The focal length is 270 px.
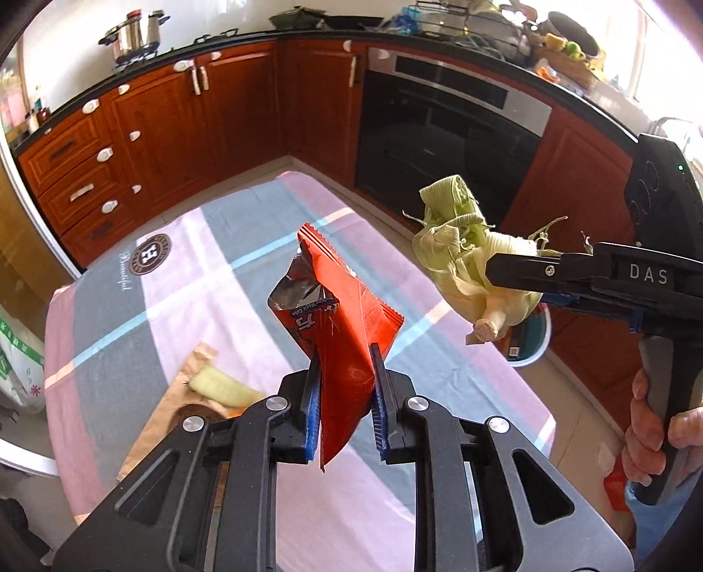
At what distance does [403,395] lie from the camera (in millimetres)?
84

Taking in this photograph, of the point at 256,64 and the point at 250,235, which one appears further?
the point at 256,64

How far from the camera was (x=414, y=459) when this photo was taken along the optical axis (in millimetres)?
64

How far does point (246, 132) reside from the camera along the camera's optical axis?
108.8 cm

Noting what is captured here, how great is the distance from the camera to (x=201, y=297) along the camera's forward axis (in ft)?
1.012

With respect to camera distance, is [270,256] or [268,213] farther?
[268,213]

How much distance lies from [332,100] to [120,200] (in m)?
0.995

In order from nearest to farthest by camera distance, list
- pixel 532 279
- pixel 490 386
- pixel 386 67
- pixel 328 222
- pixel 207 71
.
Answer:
pixel 532 279, pixel 490 386, pixel 328 222, pixel 386 67, pixel 207 71

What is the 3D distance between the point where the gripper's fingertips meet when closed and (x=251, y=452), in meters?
0.079

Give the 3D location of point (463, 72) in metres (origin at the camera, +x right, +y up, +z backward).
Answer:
(0.312, 0.551, -0.487)

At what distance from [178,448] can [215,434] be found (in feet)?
0.051

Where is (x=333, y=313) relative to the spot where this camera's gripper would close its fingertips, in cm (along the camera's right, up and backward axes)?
(-0.3, 2.4, 2.9)

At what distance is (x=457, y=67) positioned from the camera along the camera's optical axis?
488 millimetres

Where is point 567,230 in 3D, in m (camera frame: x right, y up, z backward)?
(0.581, 0.141, -0.511)

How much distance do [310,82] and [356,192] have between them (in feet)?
1.775

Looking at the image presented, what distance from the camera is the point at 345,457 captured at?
212mm

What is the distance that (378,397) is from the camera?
0.271 feet

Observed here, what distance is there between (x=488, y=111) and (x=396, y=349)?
642 mm

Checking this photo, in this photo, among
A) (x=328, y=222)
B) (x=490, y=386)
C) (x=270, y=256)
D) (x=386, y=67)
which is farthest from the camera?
(x=386, y=67)

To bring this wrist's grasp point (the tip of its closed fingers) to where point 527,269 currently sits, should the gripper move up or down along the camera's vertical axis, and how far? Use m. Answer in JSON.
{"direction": "up", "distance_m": 0.042}

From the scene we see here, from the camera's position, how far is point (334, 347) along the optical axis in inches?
3.90

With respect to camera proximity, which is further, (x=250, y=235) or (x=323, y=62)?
(x=323, y=62)

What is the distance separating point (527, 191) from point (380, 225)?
66.7 centimetres

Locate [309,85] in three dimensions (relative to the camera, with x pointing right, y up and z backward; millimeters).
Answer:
(-143, 849, -919)

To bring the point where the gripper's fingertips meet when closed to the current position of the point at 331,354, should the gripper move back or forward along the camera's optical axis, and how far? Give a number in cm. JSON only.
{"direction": "back", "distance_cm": 3.1}

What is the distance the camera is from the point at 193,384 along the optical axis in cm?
23.1

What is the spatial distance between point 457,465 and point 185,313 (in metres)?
0.331
